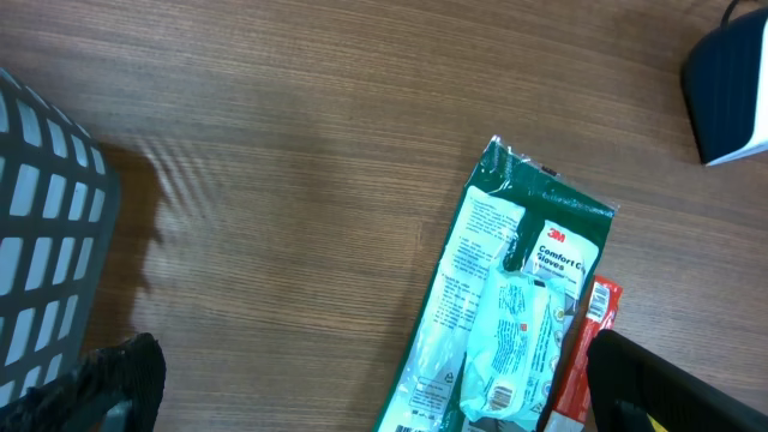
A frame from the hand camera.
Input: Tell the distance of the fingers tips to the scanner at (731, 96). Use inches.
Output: ~15.6 in
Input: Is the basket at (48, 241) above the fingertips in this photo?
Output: yes
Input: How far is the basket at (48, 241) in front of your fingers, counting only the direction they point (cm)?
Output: ~10.3 cm
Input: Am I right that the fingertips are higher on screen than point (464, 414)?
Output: yes
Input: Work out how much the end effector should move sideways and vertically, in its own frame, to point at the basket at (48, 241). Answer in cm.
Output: 17.5 cm to the left and 2.8 cm down
